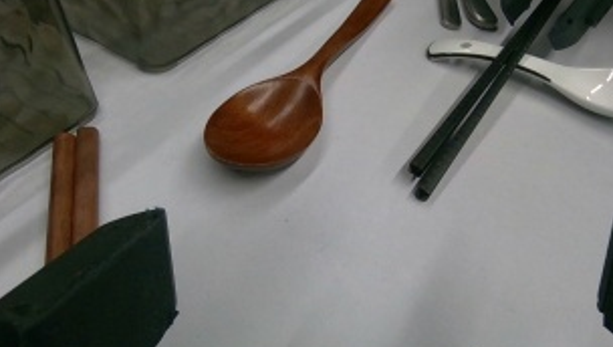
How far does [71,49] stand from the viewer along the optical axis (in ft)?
0.577

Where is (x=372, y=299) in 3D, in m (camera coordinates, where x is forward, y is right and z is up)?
(0.149, 0.023, -0.044)

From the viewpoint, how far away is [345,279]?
15.4 centimetres

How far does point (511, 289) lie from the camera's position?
0.155m

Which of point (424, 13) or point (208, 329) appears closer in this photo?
point (208, 329)

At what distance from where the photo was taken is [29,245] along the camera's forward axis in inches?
6.16

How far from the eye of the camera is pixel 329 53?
0.749 ft

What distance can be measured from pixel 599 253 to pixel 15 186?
0.231 meters

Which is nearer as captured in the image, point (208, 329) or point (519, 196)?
point (208, 329)

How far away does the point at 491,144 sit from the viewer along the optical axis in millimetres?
205

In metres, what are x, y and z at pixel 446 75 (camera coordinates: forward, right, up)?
(0.238, 0.078, 0.054)

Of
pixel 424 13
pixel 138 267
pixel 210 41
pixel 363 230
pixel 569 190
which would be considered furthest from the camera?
pixel 424 13

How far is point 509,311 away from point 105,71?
0.678 ft

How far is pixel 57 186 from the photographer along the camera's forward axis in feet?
0.547

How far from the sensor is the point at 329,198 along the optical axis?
177 millimetres

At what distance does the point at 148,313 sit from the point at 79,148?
12.4 cm

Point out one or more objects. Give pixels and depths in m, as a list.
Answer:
- wooden spoon [273, 113]: 0.186 m

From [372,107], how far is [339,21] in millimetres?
77
